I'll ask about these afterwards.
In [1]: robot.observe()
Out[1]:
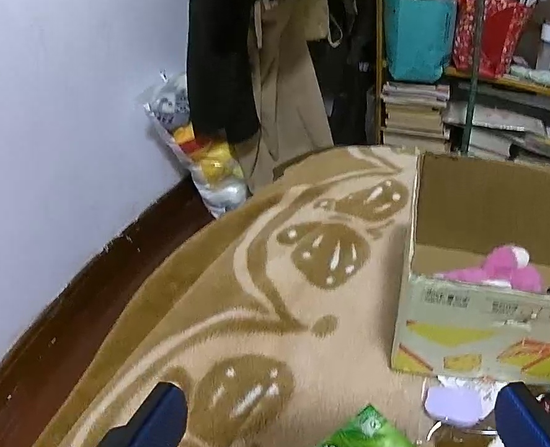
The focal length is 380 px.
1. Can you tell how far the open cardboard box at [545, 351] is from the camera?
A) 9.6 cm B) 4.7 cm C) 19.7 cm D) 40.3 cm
C
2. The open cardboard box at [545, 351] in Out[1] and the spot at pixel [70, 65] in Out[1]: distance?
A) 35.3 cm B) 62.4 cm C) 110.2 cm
C
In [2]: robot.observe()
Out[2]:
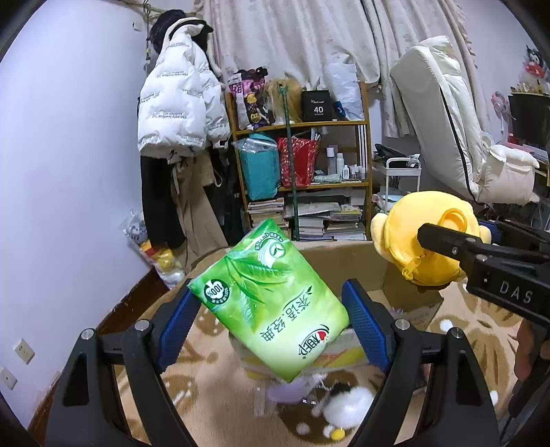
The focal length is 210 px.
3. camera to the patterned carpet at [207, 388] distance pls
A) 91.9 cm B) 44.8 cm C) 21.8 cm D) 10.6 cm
C
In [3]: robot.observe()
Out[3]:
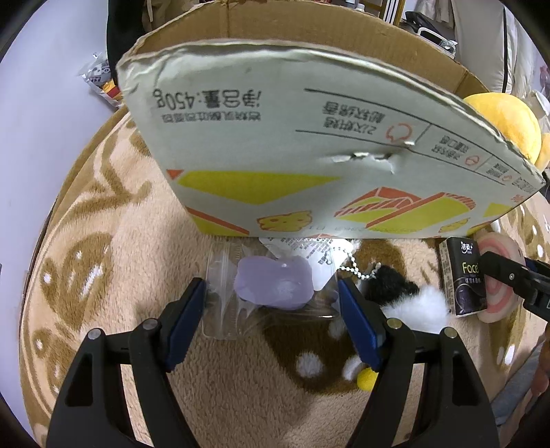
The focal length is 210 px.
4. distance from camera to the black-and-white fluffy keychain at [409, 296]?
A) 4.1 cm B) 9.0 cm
B
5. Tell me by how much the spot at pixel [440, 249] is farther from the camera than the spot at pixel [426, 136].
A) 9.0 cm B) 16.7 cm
A
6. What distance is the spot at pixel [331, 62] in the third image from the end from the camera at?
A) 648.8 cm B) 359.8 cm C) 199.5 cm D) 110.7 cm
D
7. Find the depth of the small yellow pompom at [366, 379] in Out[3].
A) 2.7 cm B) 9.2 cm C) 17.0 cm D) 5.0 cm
B
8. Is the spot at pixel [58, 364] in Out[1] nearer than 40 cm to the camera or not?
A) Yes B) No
B
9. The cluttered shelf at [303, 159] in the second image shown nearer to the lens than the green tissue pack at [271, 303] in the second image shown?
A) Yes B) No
B
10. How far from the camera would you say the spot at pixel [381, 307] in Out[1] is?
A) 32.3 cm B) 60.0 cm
A
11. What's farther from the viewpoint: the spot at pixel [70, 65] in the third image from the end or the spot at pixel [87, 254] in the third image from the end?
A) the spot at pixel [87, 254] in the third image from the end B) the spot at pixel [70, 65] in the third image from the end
A
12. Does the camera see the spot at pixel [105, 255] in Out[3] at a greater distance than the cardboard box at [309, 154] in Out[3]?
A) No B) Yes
B
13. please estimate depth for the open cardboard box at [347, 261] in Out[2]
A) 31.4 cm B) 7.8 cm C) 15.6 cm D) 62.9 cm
A
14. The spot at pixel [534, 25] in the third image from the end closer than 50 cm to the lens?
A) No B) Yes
A
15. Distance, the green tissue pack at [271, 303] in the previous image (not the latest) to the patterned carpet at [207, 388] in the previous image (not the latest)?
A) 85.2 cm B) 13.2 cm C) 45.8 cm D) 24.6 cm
D
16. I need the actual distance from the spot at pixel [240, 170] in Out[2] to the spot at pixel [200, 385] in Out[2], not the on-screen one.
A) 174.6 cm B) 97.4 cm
B
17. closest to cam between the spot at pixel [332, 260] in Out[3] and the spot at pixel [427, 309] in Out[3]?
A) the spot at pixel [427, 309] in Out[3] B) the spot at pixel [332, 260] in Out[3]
A
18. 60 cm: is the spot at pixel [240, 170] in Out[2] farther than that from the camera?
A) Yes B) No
A
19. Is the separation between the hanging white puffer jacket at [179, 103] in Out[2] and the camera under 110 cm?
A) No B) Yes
B
